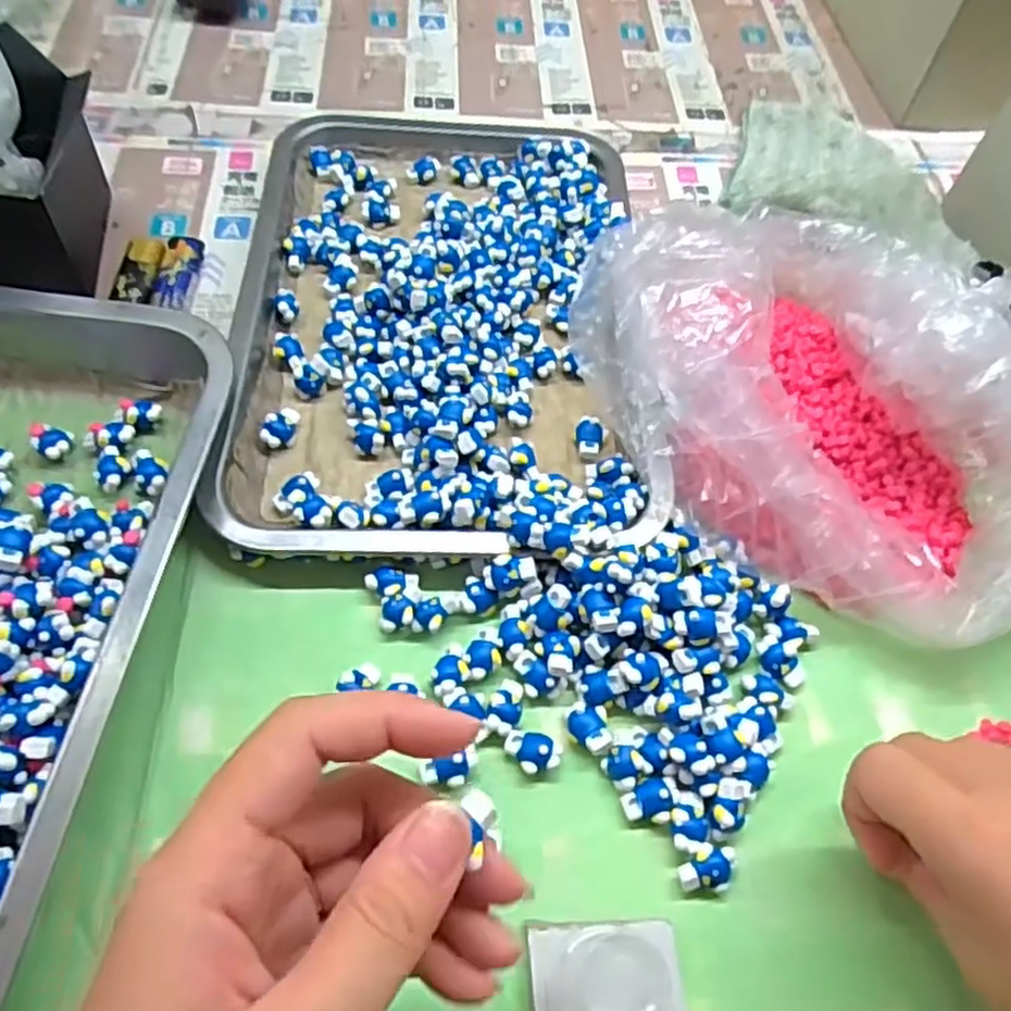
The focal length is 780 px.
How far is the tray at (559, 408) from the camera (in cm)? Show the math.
Endpoints: (410, 119), (410, 558)
Actual size ≈ 23.5 cm
Apparent size = 558 - 119 = 439 px
Distance = focal length × actual size / apparent size = 780 × 23.5 / 439 = 41.8 cm
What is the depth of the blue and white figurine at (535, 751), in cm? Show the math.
Endpoints: (504, 750), (559, 751)
Actual size ≈ 2.1 cm
Apparent size = √((559 - 504)² + (751 - 750)²) = 55 px
Distance = focal length × actual size / apparent size = 780 × 2.1 / 55 = 29.8 cm
